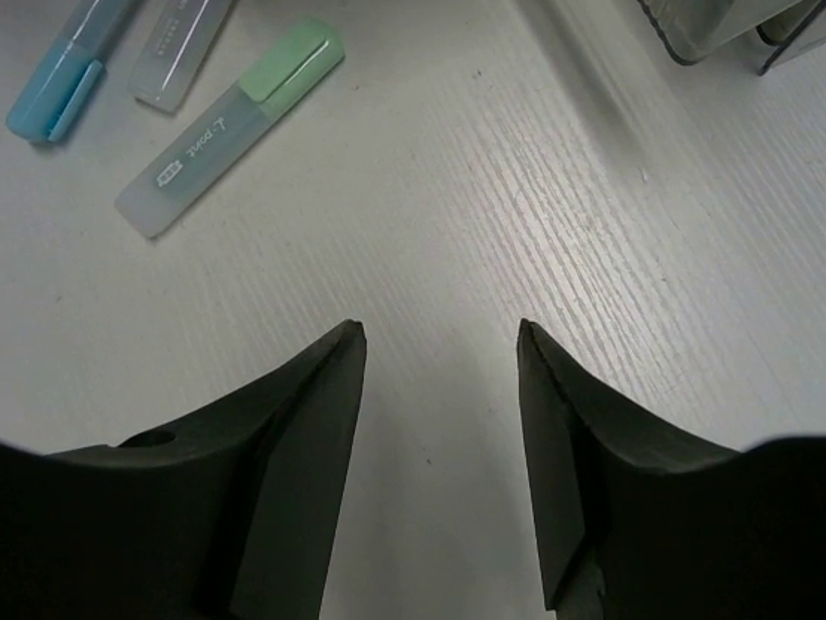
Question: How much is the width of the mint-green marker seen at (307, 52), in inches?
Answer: About 0.9 inches.

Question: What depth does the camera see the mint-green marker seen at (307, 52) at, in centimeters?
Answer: About 24.7 centimeters.

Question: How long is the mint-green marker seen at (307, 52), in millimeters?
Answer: About 118 millimeters.

